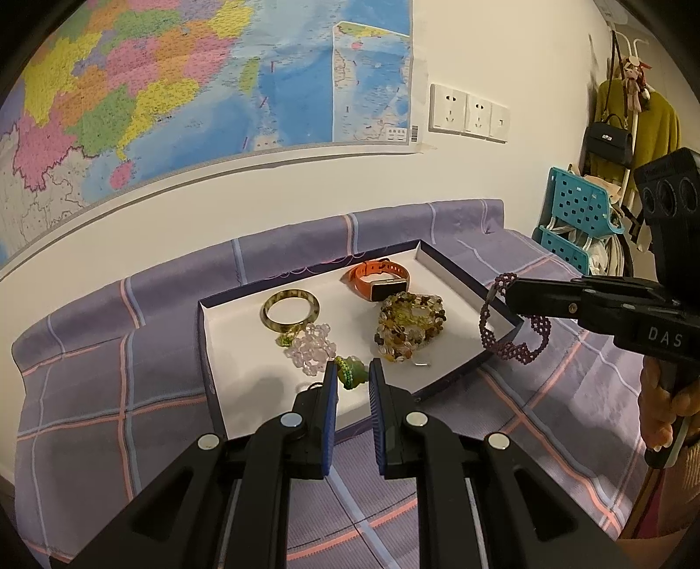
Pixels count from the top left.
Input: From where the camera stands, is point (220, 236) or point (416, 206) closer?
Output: Point (220, 236)
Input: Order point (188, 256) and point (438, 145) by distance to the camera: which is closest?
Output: Point (188, 256)
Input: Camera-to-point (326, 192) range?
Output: Approx. 36.3 cm
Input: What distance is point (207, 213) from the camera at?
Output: Approx. 29.7 cm
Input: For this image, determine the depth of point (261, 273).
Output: Approx. 35.5 cm
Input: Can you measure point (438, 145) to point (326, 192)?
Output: Approx. 22.7 cm
